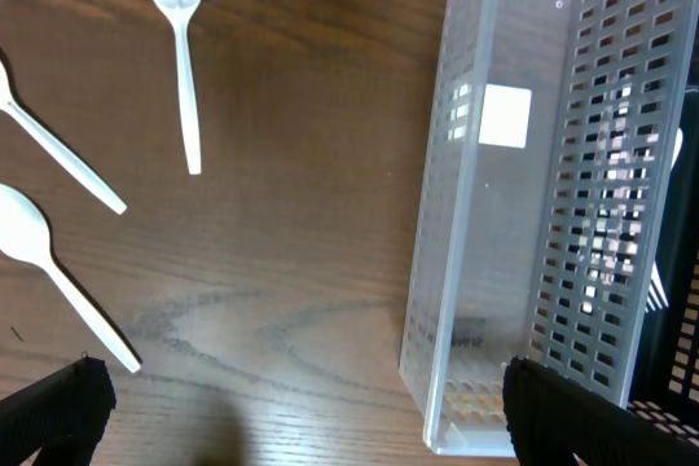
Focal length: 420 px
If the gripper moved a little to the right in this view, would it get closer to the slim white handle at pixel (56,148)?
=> no
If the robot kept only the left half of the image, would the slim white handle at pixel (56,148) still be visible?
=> yes
